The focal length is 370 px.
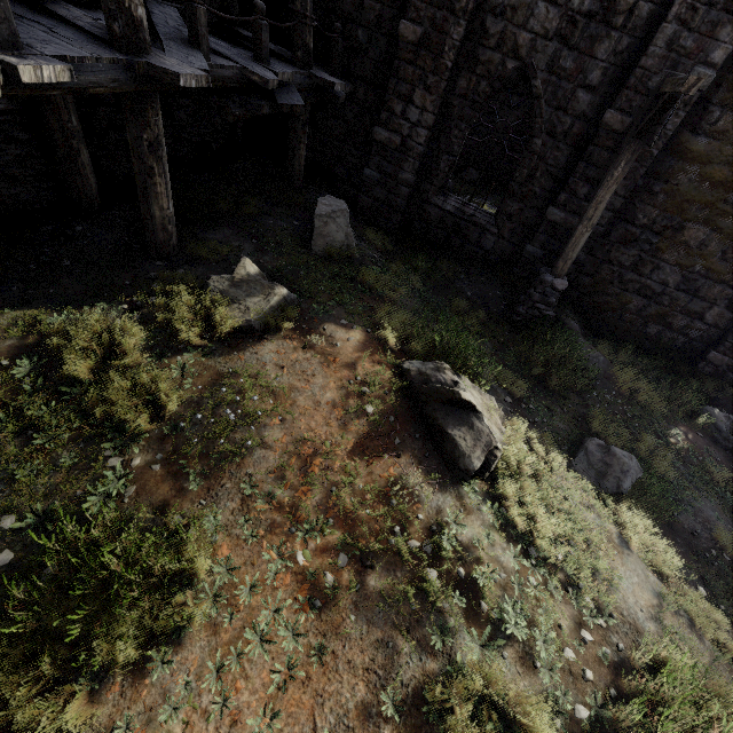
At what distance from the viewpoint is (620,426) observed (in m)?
7.21

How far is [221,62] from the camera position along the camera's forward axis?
5668 mm

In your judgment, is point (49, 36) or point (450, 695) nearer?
point (450, 695)

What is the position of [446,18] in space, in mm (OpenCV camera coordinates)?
(1640, -7161, 7551)

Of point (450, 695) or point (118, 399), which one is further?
point (118, 399)

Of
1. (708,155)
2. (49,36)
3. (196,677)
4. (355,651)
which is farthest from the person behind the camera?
(708,155)

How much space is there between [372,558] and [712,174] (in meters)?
10.2

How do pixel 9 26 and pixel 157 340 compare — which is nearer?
pixel 9 26

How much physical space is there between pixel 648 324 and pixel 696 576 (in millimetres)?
6797

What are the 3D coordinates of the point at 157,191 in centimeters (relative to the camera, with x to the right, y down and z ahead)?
(-305, -255, 534)

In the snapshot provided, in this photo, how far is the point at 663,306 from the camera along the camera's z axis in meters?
9.37

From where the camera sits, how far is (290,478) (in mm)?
3949

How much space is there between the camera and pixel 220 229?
695cm

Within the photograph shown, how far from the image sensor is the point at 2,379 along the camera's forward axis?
4023 mm

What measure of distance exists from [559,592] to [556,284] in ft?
20.6

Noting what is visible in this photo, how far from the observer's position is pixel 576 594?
3.87 meters

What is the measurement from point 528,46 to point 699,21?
279 centimetres

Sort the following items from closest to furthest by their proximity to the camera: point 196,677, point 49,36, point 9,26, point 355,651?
1. point 196,677
2. point 355,651
3. point 9,26
4. point 49,36

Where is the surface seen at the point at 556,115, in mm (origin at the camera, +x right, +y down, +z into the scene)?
(4146, -5498, 8016)

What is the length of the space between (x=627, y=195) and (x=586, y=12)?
3556 mm

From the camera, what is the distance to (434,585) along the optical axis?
339cm

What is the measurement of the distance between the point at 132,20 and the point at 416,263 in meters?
6.29

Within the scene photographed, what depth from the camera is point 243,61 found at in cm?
607
